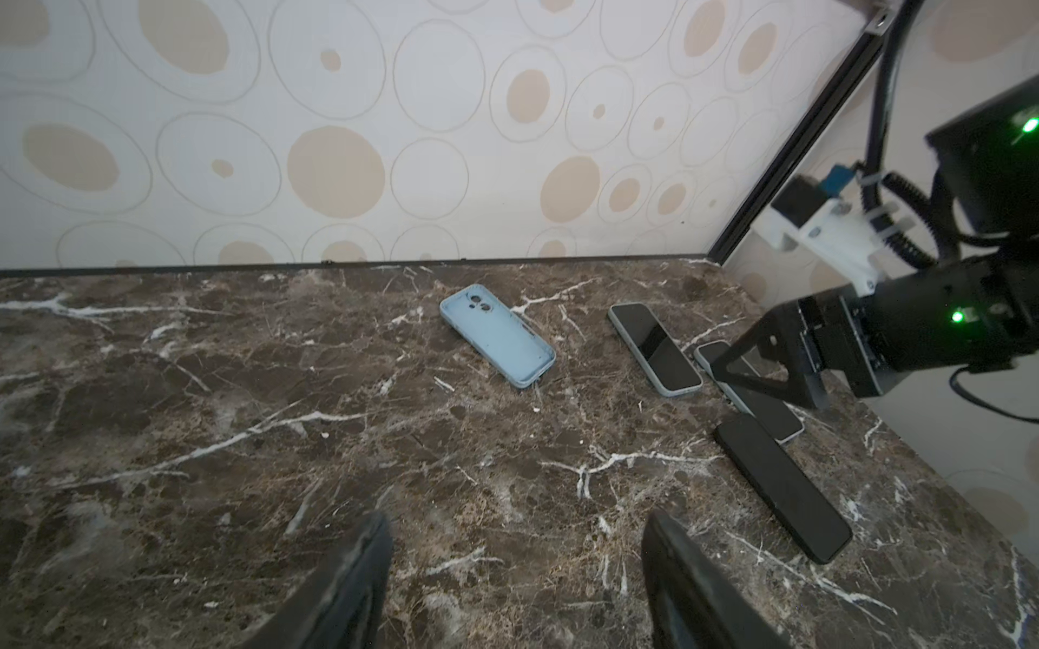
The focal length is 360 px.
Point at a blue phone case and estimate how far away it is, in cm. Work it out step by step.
Pixel: (474, 312)
Opposite edges: (456, 293), (540, 374)
Size in pixels = sqrt((540 - 456)**2 + (374 - 293)**2) = 117 px
Real size ~ 15.1 cm
Depth = focal length * real size / size in pixels = 360 * 15.1 / 117 = 46.5 cm
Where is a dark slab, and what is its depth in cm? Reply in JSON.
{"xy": [222, 411], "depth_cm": 31.4}
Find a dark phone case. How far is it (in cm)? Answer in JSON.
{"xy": [741, 424], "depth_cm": 44.7}
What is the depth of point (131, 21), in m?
0.295
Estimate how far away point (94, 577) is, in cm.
22.8
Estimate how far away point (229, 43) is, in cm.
32.4
